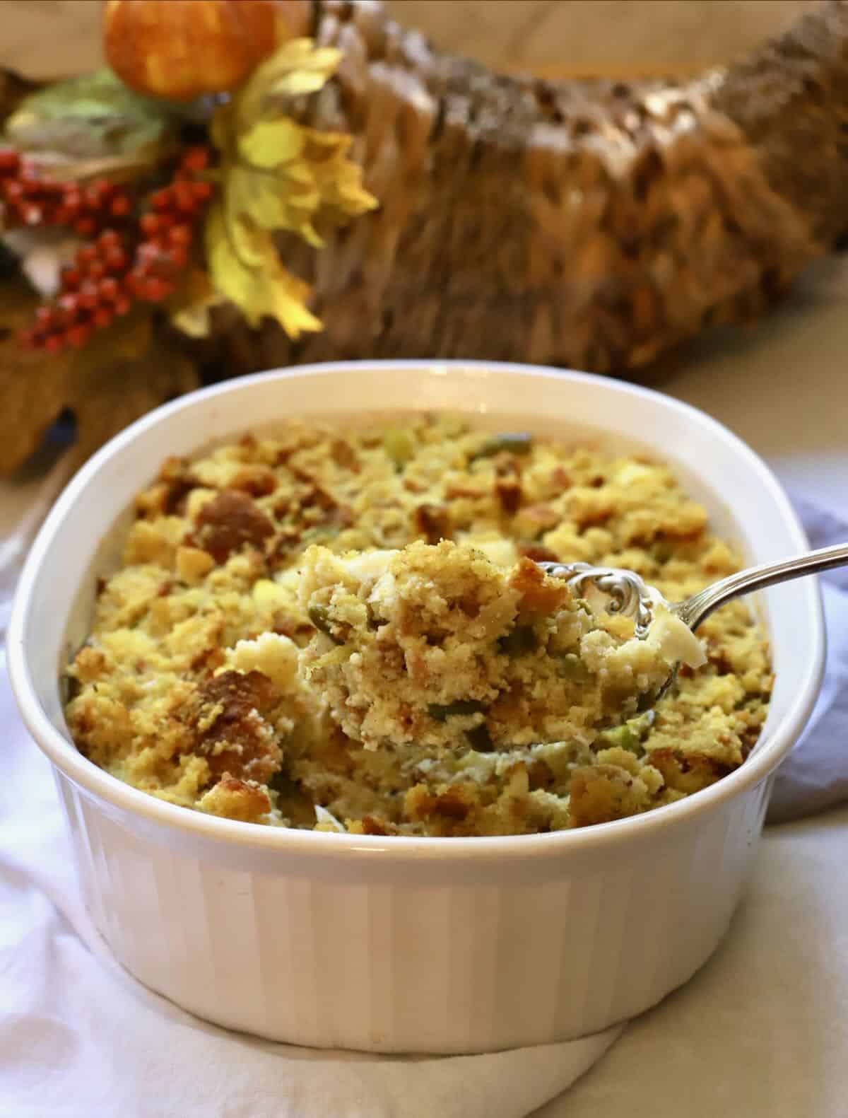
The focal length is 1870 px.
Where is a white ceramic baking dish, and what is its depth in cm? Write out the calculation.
Position in the image: (410, 894)
Opposite edges: (69, 827), (807, 715)
Apparent size = sqrt((807 - 69)^2 + (827 - 715)^2) = 746 px
Real size: about 20.8 cm
Depth = focal length * real size / apparent size = 1870 * 20.8 / 746 = 52.1 cm
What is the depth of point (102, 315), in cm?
73.5
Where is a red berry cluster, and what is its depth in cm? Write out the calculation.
Position in the image: (128, 261)
Opposite edges: (42, 346), (208, 154)
Apparent size = sqrt((208 - 42)^2 + (346 - 154)^2) = 254 px
Real size: about 10.0 cm
Depth = focal length * real size / apparent size = 1870 * 10.0 / 254 = 73.6 cm
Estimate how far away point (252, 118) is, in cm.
73.4
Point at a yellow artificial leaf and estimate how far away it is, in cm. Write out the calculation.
Position in the image: (276, 187)
Opposite edges: (256, 323), (296, 39)
Apparent size = sqrt((296 - 256)^2 + (323 - 39)^2) = 287 px
Real size: about 11.3 cm
Depth = focal length * real size / apparent size = 1870 * 11.3 / 287 = 73.6 cm
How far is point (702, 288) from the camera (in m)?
0.815
